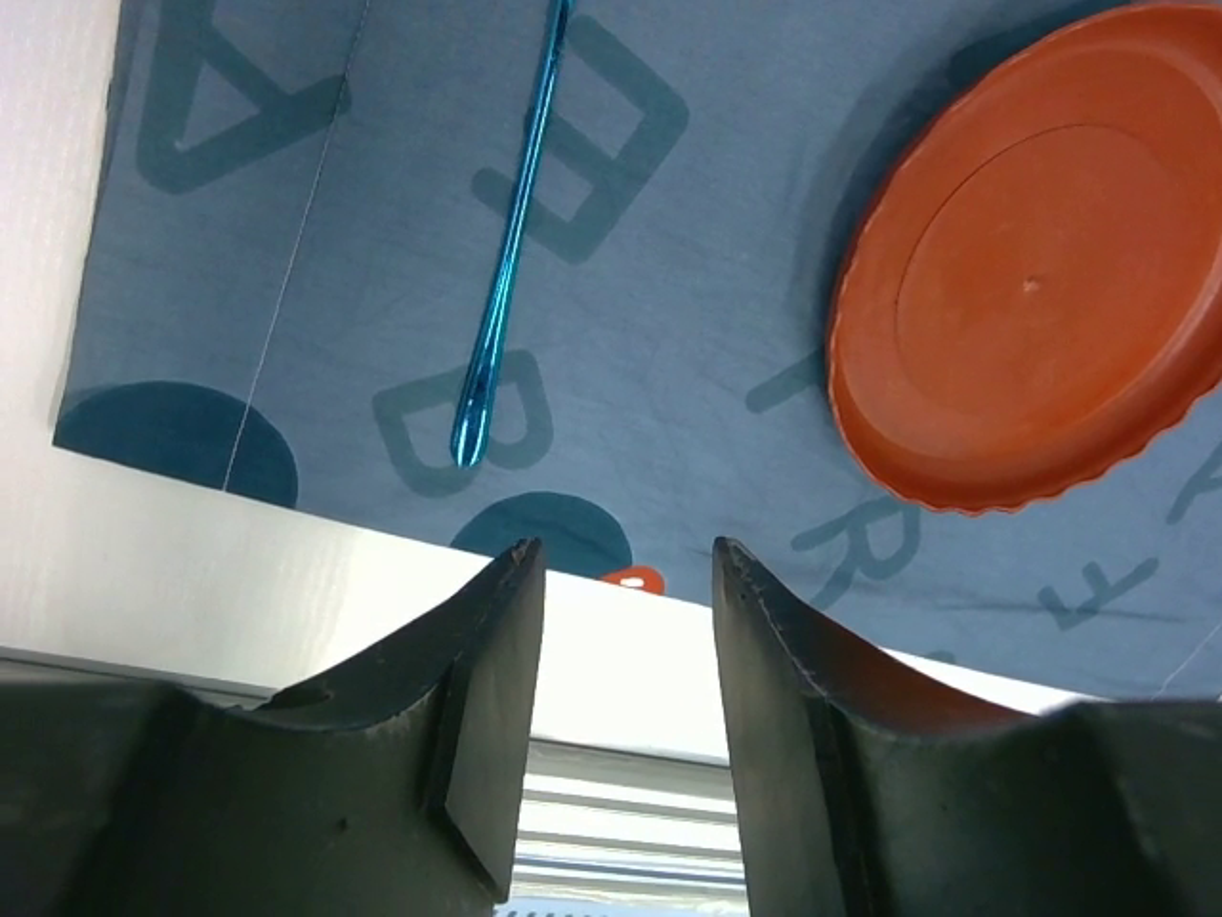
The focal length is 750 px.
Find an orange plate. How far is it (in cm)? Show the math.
Position in the image: (1032, 306)
Edges: (1024, 50), (1024, 505)
Span in pixels = 505 - 50 = 455 px
True span: about 16.7 cm
Distance from the camera = focal length * true span / span in pixels = 750 * 16.7 / 455 = 27.5 cm
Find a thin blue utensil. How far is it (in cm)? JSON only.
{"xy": [512, 249], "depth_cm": 22.6}
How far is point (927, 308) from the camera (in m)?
0.26
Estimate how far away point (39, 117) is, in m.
0.19
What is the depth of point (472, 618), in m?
0.10
